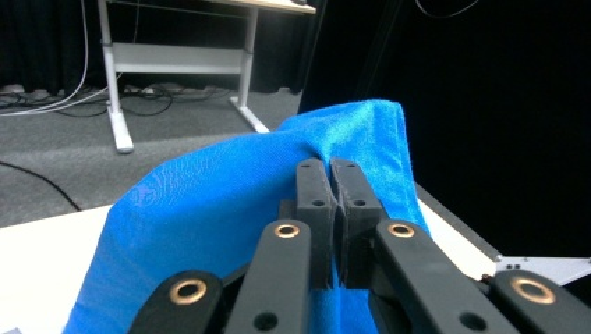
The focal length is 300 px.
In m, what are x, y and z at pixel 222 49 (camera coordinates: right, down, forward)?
(-0.435, -0.699, 1.782)

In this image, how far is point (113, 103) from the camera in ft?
5.067

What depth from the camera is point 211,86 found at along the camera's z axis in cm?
213.0

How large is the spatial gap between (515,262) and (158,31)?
185.7cm

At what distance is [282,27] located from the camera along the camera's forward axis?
6.762 feet

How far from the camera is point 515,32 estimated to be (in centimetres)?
100.1

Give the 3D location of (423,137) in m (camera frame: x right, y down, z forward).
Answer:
(0.561, -0.134, 1.333)

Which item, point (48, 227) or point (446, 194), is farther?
point (446, 194)

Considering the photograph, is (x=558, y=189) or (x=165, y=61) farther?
(x=165, y=61)

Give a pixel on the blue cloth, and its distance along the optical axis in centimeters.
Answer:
(230, 188), 12.3 centimeters

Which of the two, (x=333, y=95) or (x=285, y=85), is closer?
(x=333, y=95)

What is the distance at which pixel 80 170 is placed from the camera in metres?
1.265

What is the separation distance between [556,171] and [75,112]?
2108 millimetres

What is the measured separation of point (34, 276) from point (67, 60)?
1.657m

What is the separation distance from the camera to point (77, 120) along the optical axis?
5.002ft

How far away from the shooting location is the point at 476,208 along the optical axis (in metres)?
1.191

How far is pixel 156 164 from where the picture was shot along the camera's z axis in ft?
4.583

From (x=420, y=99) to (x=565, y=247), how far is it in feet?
2.405
